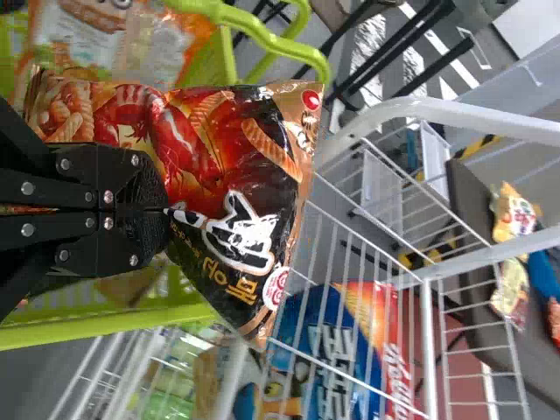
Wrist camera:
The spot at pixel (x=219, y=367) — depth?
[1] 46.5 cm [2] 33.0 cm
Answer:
1
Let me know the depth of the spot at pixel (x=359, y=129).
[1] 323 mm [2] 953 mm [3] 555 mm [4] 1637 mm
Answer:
1
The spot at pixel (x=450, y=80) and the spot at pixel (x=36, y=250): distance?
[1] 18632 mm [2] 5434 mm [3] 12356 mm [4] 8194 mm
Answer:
2
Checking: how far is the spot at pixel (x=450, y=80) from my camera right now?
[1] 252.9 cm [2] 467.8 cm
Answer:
2
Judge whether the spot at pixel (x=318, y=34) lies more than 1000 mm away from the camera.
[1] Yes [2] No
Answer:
1
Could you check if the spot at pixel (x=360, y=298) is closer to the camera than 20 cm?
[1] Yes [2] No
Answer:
2
